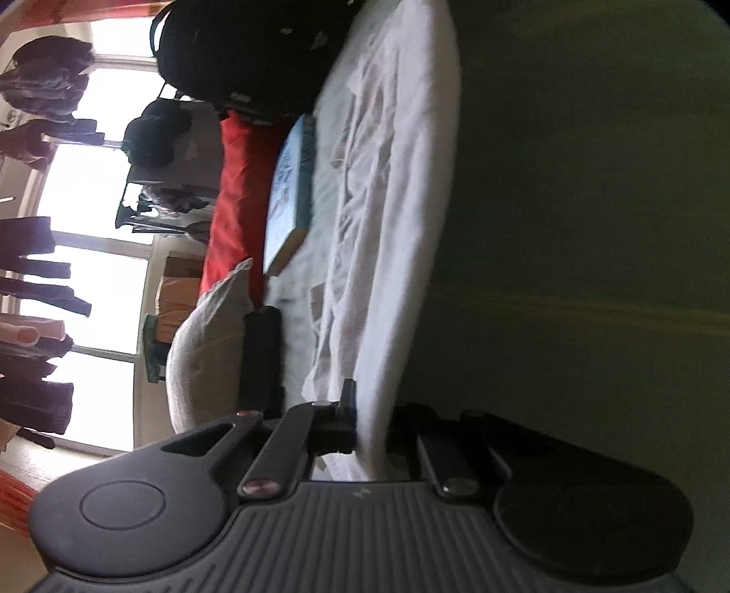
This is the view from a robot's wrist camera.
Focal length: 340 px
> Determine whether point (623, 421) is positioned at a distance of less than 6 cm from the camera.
No.
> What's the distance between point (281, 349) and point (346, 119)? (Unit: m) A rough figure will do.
0.35 m.
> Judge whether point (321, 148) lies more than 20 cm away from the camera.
Yes.
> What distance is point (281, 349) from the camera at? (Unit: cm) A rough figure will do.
53 cm.
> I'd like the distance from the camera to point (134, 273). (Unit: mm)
2071 mm.
